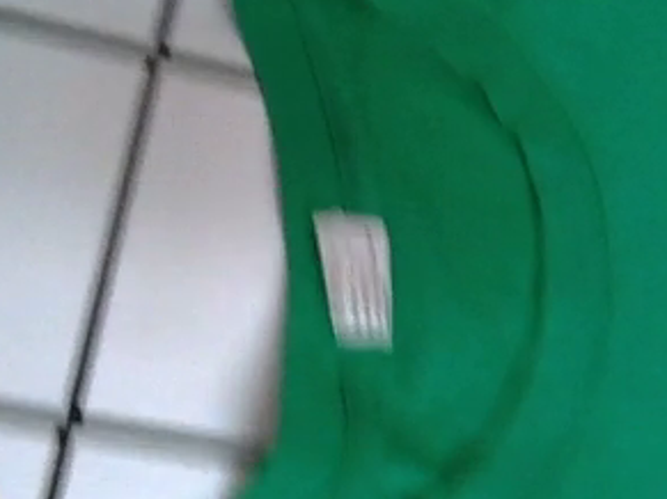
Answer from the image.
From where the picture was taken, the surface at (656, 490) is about 0.251 m away.
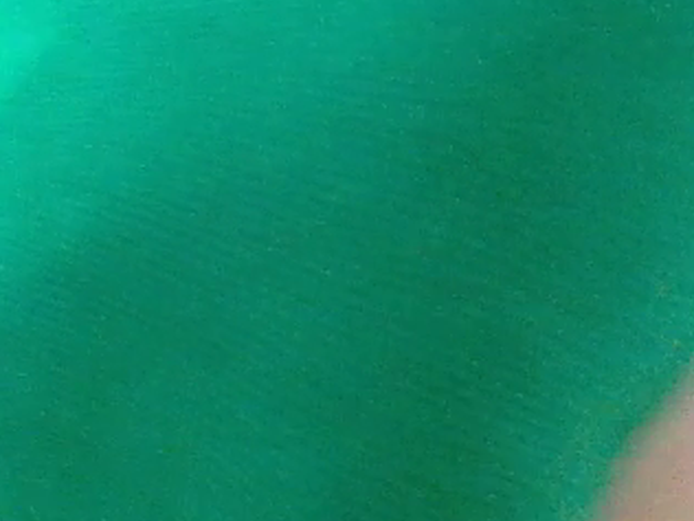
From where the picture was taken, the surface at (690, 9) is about 0.082 m away.
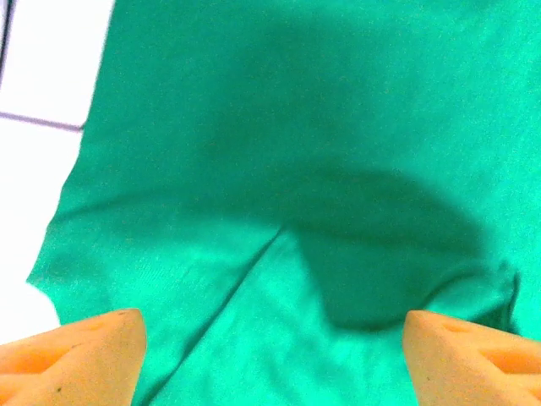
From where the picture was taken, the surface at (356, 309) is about 0.141 m away.
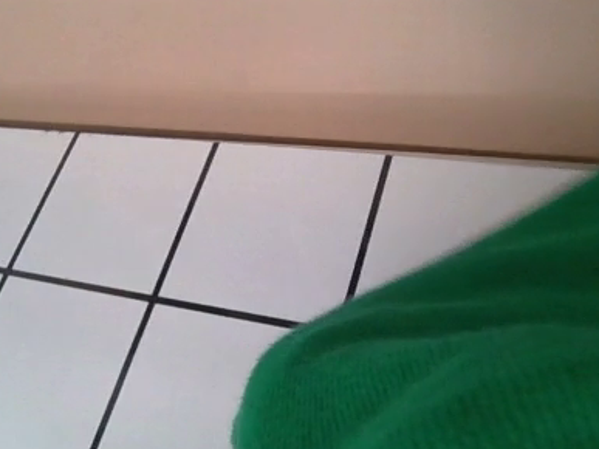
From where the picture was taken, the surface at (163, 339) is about 0.293 m away.
